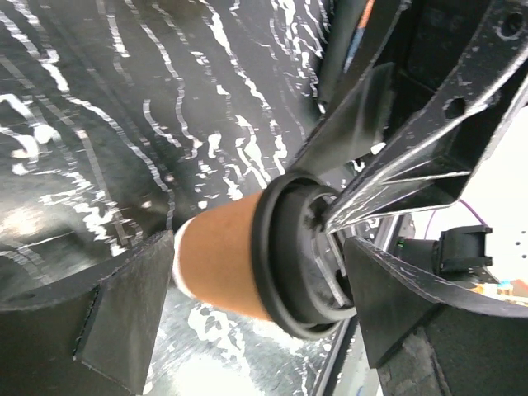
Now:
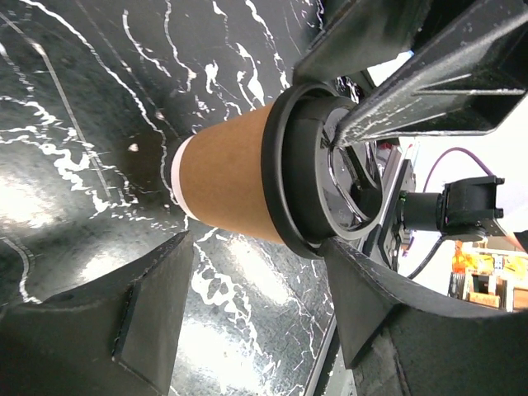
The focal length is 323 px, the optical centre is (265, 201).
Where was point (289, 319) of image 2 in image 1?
[281, 358]
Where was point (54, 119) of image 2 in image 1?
[89, 184]
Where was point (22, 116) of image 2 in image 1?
[63, 184]
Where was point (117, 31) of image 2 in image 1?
[139, 116]
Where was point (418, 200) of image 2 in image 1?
[416, 247]
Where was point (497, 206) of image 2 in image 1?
[487, 254]
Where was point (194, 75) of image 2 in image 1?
[200, 144]
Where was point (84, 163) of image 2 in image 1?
[107, 218]
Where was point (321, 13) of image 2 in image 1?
[315, 83]
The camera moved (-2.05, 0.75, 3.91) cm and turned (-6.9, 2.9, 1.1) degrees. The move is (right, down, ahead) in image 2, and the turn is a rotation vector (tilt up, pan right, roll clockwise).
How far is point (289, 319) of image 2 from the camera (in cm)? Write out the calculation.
Same point in image 1: (281, 358)
Lens distortion: small
Without the rotation = (281, 358) rotated by (6.9, -2.9, -1.1) degrees = (267, 312)
Parallax in x = 267 - 289 = -22 px
Pixels from centre = 267 - 265 = 2 px
Depth = (focal length * move right - pixels from centre * move ahead) / parallax = (323 * (-2.05) - 2 * 3.91) / (-22) = (-662.15 - 7.82) / (-22) = -669.97 / (-22) = 30.5 cm
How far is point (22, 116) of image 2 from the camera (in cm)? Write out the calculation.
Same point in image 1: (63, 184)
Lens distortion: small
Without the rotation = (63, 184) rotated by (6.9, -2.9, -1.1) degrees = (36, 148)
Parallax in y = 148 - 116 = 32 px
Pixels from centre = 148 - 201 = -53 px
Depth = (focal length * move down - pixels from centre * move ahead) / parallax = (323 * 0.75 - (-53) * 3.91) / 32 = (242.25 - (-207.23)) / 32 = 449.48 / 32 = 14.0 cm
